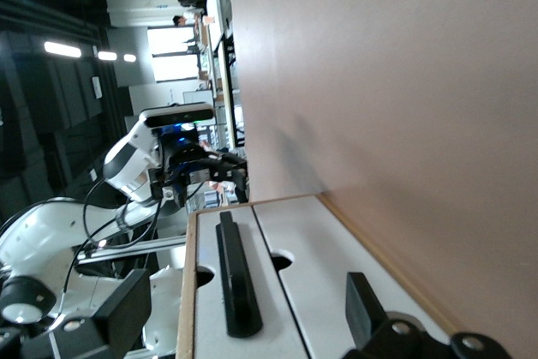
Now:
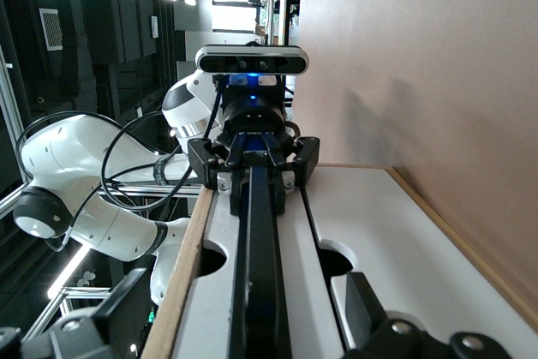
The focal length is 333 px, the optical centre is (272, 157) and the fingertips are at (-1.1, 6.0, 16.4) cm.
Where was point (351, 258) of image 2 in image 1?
[291, 257]
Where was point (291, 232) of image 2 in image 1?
[253, 250]
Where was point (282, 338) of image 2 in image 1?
[253, 304]
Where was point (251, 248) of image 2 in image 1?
[228, 260]
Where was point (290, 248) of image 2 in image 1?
[254, 260]
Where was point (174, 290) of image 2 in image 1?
[186, 296]
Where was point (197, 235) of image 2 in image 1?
[192, 263]
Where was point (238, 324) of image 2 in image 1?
[228, 302]
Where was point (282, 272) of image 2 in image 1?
[250, 273]
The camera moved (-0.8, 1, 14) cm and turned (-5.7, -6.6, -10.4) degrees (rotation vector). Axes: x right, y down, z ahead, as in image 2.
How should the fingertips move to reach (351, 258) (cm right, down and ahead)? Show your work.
Same point in image 1: (291, 257)
Lens distortion: small
Without the rotation = (291, 257) rotated by (5.7, 6.6, 10.4) degrees = (314, 228)
Parallax in x = 314 - 351 = -37 px
Pixels from centre = 314 - 272 = 42 px
Depth = (focal length × move right - pixels from centre × move ahead) / parallax = (333 × (-0.8) - 42 × 14) / (-37) = (-266.4 - 588) / (-37) = -854.4 / (-37) = 23.1 cm
Right of the camera = (x - centre x) × depth / focal length = (351 - 272) × 23.1 / 333 = 5.5 cm
Down from the camera = (y - centre y) × depth / focal length = (258 - 157) × 23.1 / 333 = 7.0 cm
Offset = (right, down, depth) - fingertips = (5.5, 7.0, 23.1) - (-1.1, 6.0, 16.4) = (6.6, 1.0, 6.7) cm
Would the fingertips close on that exact spot? no
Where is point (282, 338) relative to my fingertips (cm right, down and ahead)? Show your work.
Same point in image 1: (253, 304)
Lens distortion: small
Without the rotation = (253, 304) rotated by (5.7, 6.6, 10.4) degrees = (269, 263)
Parallax in y = 263 - 338 = -75 px
Pixels from centre = 263 - 157 = 106 px
Depth = (focal length × move down - pixels from centre × move ahead) / parallax = (333 × 1 - 106 × 14) / (-75) = (333 - 1484) / (-75) = -1151 / (-75) = 15.3 cm
Right of the camera = (x - centre x) × depth / focal length = (282 - 272) × 15.3 / 333 = 0.5 cm
Down from the camera = (y - centre y) × depth / focal length = (338 - 157) × 15.3 / 333 = 8.3 cm
Offset = (right, down, depth) - fingertips = (0.5, 8.3, 15.3) - (-1.1, 6.0, 16.4) = (1.6, 2.3, -1.1) cm
Would the fingertips close on that exact spot? no
